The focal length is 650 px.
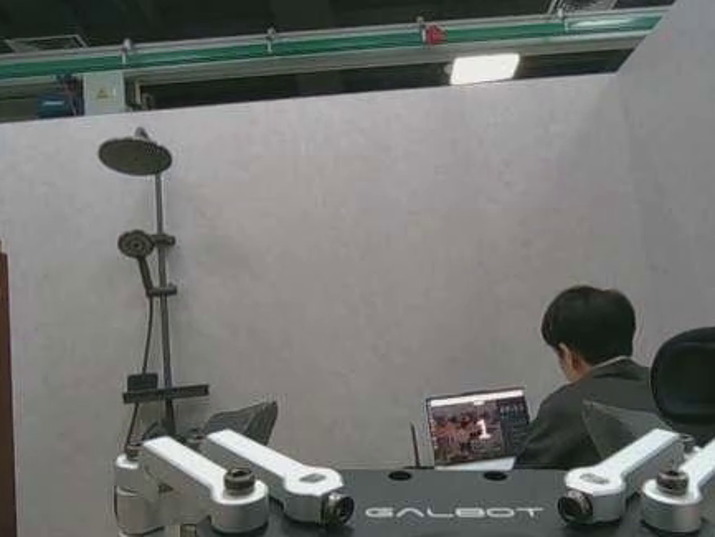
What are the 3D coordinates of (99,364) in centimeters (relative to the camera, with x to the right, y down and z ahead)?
(-90.3, 33.7, 232.8)

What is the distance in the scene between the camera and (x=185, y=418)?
90.04 inches

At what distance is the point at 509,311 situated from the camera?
7.654ft

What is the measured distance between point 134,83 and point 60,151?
203.6 centimetres

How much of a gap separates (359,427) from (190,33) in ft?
12.86

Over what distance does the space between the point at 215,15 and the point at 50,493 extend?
3902mm

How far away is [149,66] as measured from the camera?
4229 millimetres

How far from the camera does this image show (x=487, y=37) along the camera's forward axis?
13.926 ft

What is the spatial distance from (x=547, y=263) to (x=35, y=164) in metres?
1.93

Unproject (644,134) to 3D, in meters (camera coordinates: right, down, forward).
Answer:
(1.041, -0.485, 2.267)

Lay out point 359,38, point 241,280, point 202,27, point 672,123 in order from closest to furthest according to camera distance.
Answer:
point 672,123 < point 241,280 < point 359,38 < point 202,27

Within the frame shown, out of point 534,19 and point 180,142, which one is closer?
point 180,142

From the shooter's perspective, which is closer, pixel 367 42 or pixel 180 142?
pixel 180 142

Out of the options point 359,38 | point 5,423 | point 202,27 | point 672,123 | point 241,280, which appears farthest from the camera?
point 202,27

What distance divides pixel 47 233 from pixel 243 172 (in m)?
0.74

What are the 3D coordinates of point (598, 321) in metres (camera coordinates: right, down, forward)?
(0.493, 0.108, 1.290)

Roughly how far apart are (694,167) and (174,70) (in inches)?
131.86

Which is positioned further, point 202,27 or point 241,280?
point 202,27

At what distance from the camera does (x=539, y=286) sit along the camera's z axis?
2.35 m

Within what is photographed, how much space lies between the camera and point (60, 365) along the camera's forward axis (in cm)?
233.0

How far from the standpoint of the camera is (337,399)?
229.8 cm

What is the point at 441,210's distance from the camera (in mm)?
2395

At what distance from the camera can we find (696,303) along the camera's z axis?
202.5 centimetres
